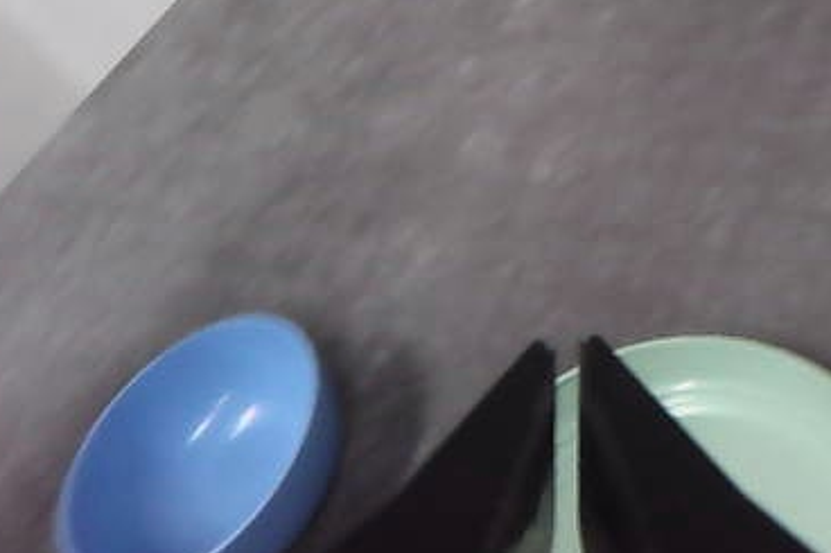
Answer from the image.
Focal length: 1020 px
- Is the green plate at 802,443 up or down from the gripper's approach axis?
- Down.
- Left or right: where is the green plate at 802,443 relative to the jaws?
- Right.
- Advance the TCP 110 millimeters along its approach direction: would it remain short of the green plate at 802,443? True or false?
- True.
